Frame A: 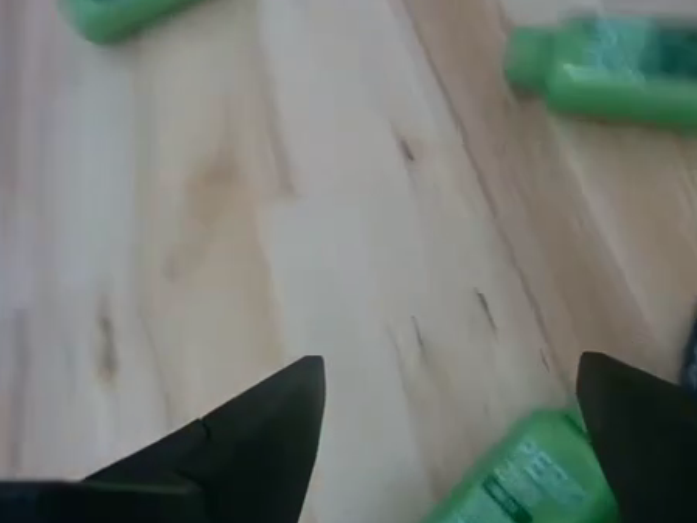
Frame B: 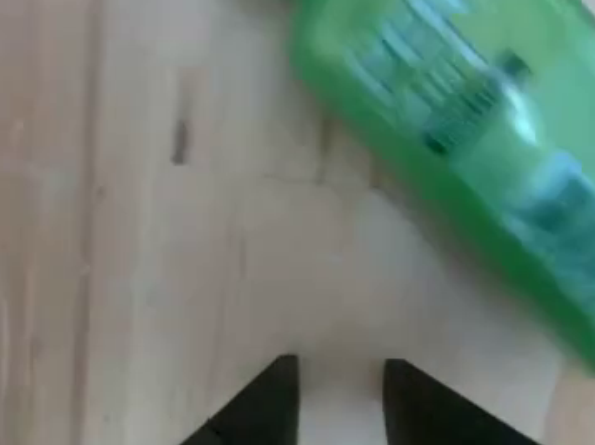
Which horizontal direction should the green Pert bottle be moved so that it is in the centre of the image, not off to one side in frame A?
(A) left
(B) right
A
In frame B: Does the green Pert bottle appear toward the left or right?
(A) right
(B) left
A
